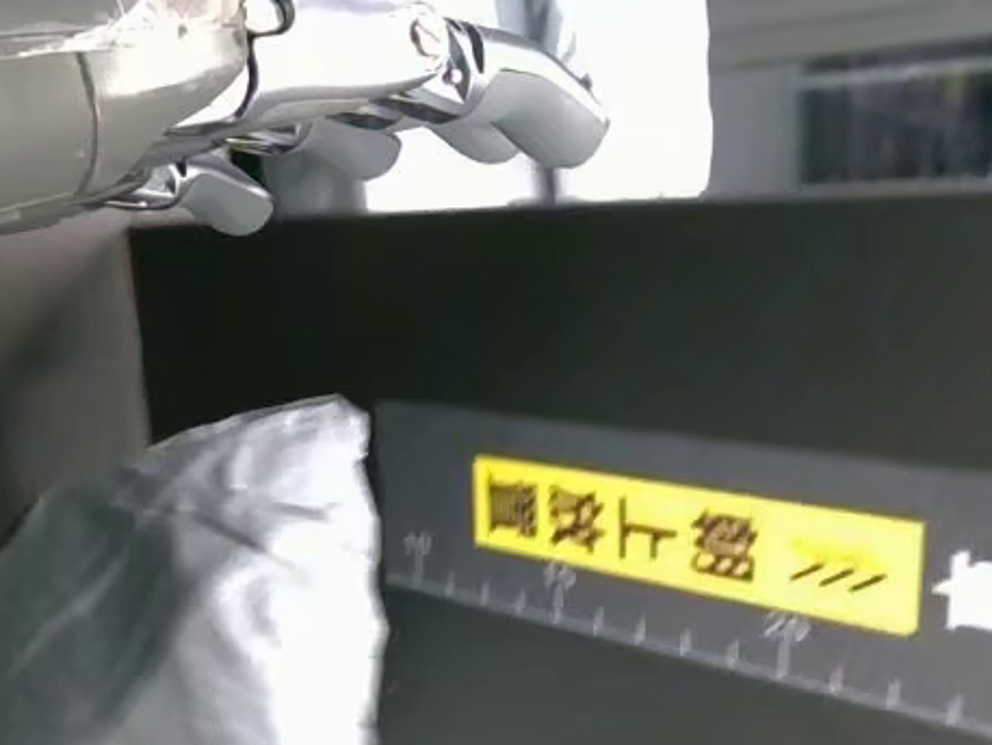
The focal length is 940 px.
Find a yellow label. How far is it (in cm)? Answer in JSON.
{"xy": [785, 557], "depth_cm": 18.0}
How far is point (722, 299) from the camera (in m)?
0.18
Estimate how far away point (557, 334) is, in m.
0.20
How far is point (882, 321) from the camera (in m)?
0.16
